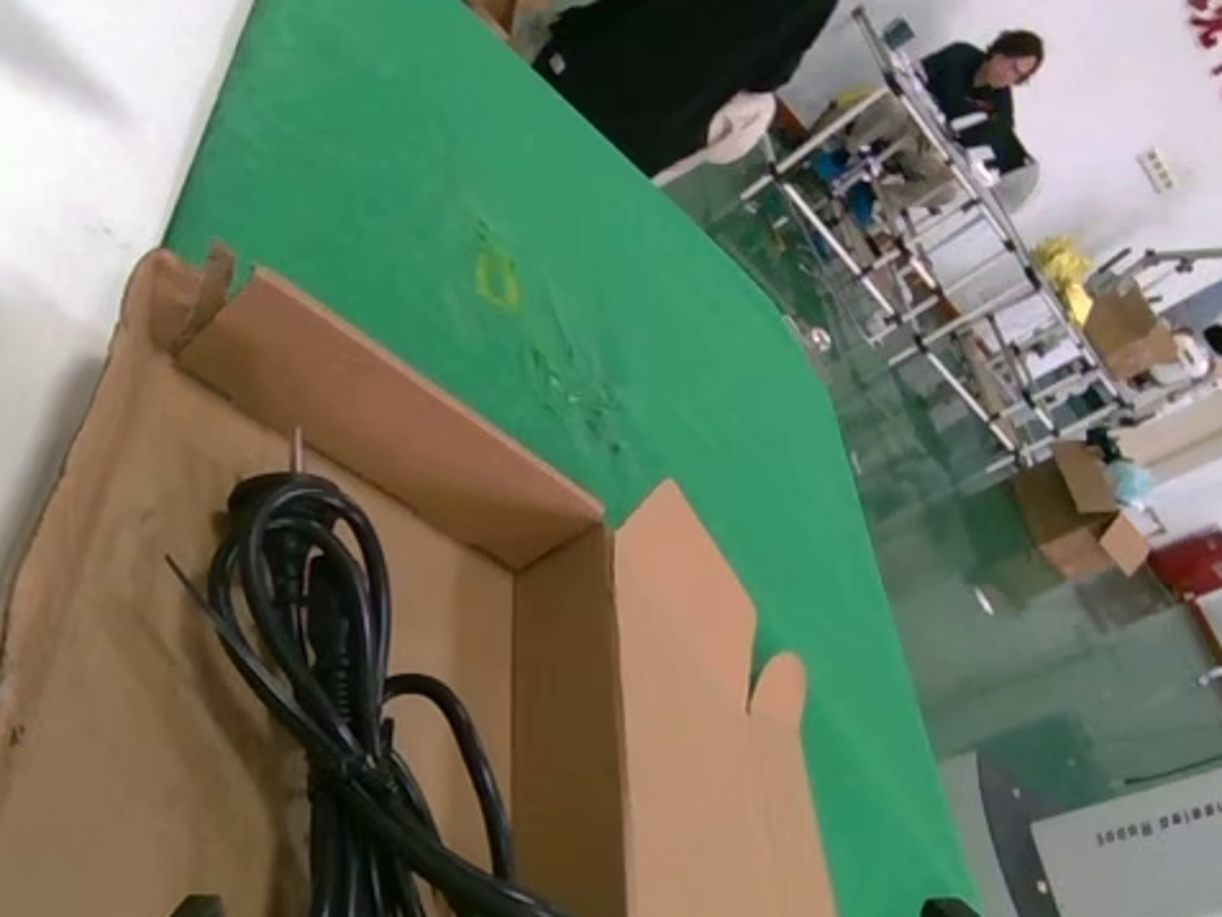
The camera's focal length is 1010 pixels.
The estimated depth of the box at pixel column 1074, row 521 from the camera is 4.79 m.
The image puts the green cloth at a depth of 0.54 m.
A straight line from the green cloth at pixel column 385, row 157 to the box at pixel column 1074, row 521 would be 5.12 m long.
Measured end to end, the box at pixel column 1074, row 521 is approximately 0.58 m.
